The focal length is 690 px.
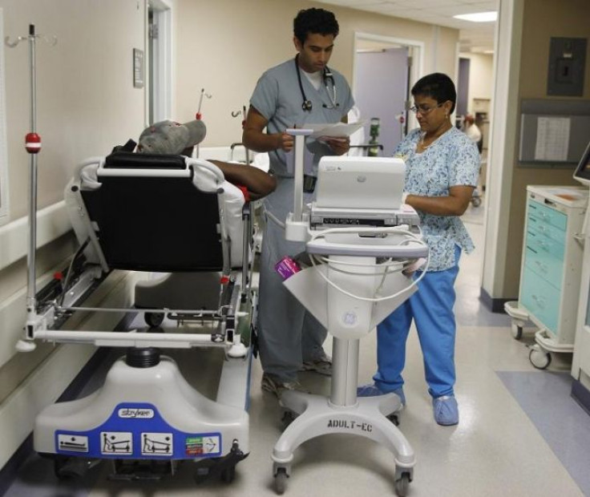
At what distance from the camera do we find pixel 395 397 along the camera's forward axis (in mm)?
2570

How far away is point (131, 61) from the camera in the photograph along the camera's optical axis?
396 cm

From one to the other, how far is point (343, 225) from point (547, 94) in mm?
2571

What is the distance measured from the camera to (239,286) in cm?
245

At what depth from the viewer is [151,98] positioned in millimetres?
5082

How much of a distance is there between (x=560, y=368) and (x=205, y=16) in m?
3.82

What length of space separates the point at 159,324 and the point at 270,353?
35.8 inches

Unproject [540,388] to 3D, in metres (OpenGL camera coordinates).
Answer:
(1.13, -0.64, -3.16)

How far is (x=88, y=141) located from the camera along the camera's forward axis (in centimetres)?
308

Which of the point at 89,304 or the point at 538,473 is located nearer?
the point at 538,473

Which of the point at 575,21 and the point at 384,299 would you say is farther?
the point at 575,21

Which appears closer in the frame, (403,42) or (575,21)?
(575,21)

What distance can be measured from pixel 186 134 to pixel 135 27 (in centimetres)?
182

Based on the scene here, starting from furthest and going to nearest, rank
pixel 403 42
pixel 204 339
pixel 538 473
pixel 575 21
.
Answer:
pixel 403 42 > pixel 575 21 > pixel 538 473 > pixel 204 339

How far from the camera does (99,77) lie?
325cm

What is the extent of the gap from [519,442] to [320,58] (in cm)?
166

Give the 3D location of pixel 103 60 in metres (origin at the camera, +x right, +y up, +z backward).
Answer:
(-0.92, 0.90, -3.30)

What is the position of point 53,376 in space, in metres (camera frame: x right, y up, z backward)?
(-0.90, -0.48, -2.57)

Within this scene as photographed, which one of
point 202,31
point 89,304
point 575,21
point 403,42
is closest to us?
point 89,304

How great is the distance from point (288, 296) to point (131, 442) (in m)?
0.98

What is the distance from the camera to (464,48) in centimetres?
1168

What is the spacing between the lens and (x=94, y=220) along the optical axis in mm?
2326

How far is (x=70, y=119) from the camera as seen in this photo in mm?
2795
